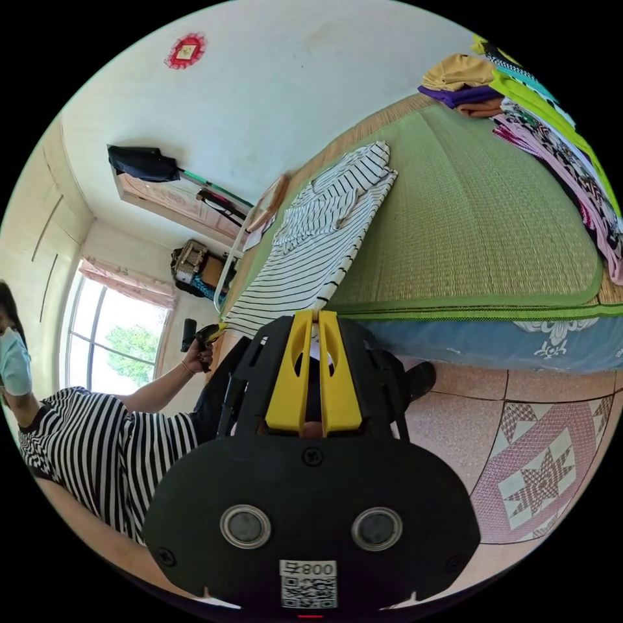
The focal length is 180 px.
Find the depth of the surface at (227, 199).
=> Close to 145.5 cm.
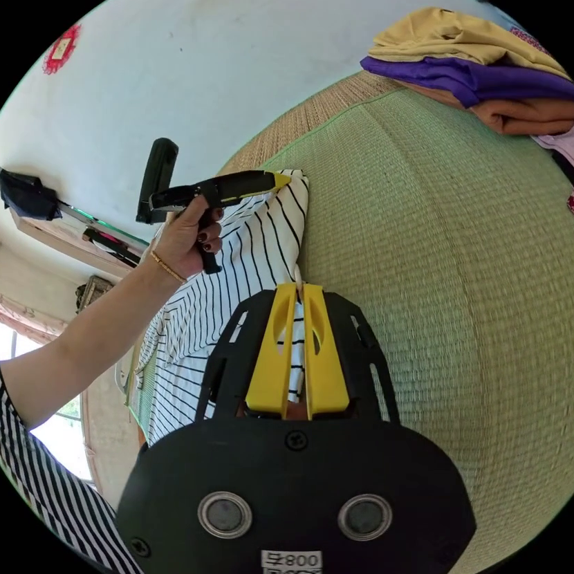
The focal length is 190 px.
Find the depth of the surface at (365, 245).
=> Close to 19.3 cm.
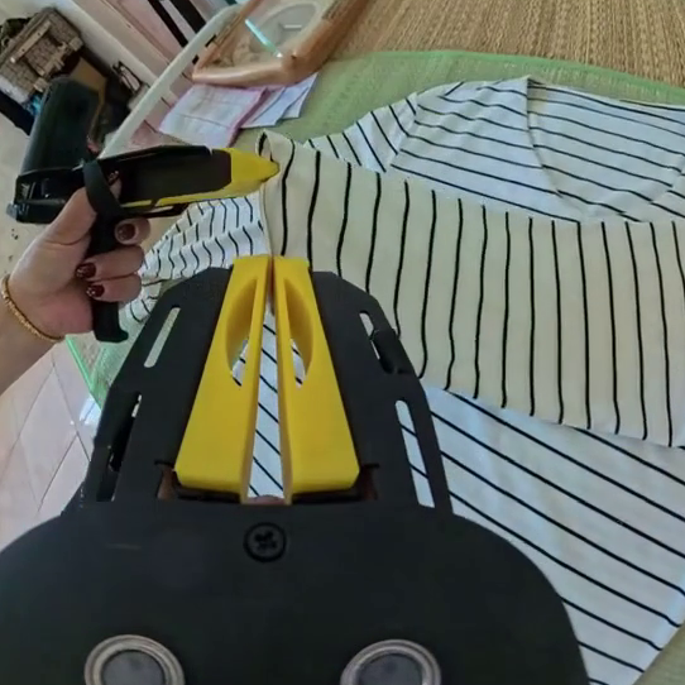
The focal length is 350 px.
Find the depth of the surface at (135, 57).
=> Close to 137.6 cm.
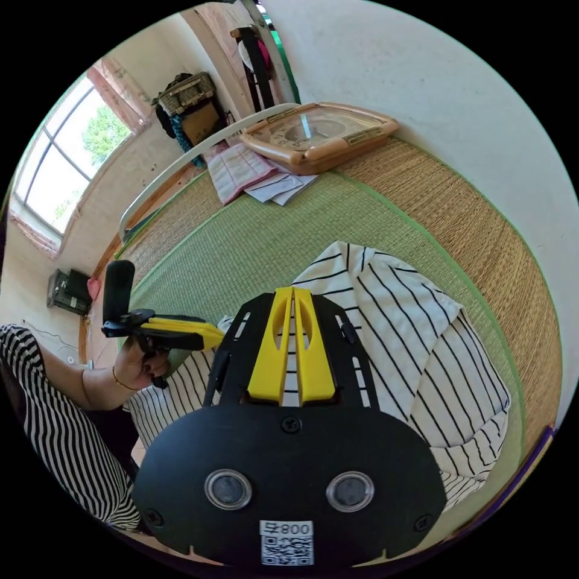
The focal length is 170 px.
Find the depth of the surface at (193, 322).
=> Close to 25.5 cm.
